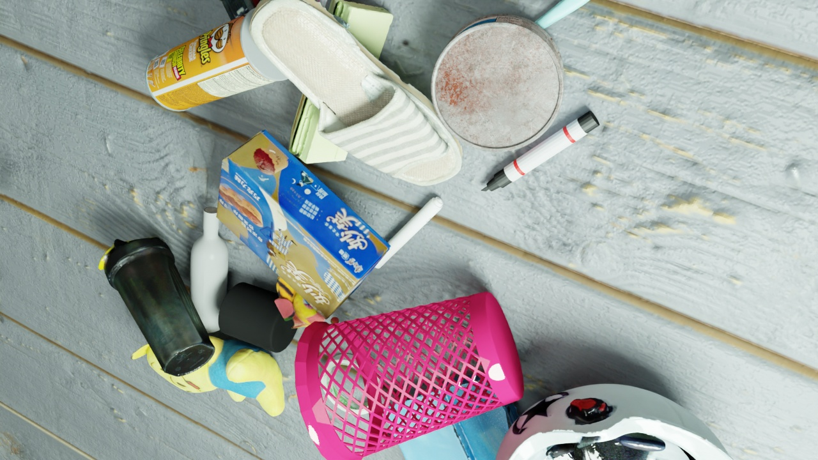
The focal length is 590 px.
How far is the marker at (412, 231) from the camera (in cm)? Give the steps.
Edge pixels: (442, 199), (374, 267)
Actual size parallel to the image plane ≈ 11.9 cm
Apparent size = √((442 − 374)² + (267 − 199)²) = 96 px
Depth = focal length × actual size ÷ apparent size = 590 × 11.9 ÷ 96 = 73.1 cm
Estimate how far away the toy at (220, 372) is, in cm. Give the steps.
Edge pixels: (133, 352), (284, 396)
Actual size parallel to the image plane ≈ 24.1 cm
Apparent size = √((284 − 133)² + (396 − 352)²) = 157 px
Depth = focal length × actual size ÷ apparent size = 590 × 24.1 ÷ 157 = 90.6 cm
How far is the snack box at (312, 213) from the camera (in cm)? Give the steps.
Edge pixels: (224, 158), (359, 284)
Actual size parallel to the image plane ≈ 22.8 cm
Apparent size = √((359 − 224)² + (284 − 158)²) = 185 px
Depth = focal length × actual size ÷ apparent size = 590 × 22.8 ÷ 185 = 72.7 cm
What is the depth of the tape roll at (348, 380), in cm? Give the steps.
Edge pixels: (349, 351), (363, 416)
Actual size parallel to the image plane ≈ 9.8 cm
Apparent size = √((363 − 349)² + (416 − 351)²) = 66 px
Depth = focal length × actual size ÷ apparent size = 590 × 9.8 ÷ 66 = 87.6 cm
